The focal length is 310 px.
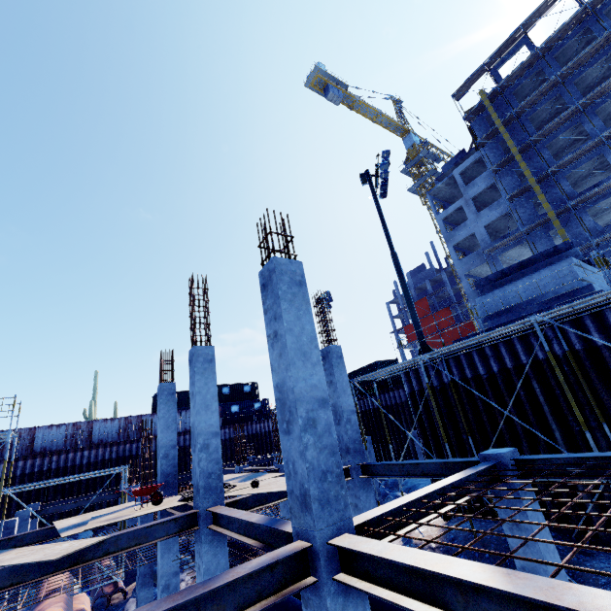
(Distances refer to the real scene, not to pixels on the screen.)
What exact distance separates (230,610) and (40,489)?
29740 millimetres

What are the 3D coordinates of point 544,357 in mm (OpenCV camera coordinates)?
(7614, 1676, 9861)

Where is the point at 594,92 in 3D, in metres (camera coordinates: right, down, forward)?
(24.86, -18.25, 26.54)

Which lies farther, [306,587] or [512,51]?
[512,51]

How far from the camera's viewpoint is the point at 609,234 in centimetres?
2526

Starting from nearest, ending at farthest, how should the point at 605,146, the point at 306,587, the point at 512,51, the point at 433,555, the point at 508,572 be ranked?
the point at 508,572, the point at 433,555, the point at 306,587, the point at 605,146, the point at 512,51

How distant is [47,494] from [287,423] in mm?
29785

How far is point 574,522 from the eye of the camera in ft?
29.4

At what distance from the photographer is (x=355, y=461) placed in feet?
34.1

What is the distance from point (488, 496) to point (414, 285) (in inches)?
2958

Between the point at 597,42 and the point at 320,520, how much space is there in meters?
42.5

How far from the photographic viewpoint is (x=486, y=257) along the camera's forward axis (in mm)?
34704

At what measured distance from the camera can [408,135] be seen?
59.2 meters

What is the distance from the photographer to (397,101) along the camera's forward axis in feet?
206

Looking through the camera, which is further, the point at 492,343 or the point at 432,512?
the point at 492,343

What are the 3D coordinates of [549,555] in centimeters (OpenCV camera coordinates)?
(480, 491, 609)

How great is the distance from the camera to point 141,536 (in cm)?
696

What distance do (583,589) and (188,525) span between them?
7.91m

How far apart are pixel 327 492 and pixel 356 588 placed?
997 mm

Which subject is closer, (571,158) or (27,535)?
(27,535)

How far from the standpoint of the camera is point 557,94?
30.3 m

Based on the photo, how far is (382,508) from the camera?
15.9 ft

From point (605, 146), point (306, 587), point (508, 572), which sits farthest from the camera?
point (605, 146)
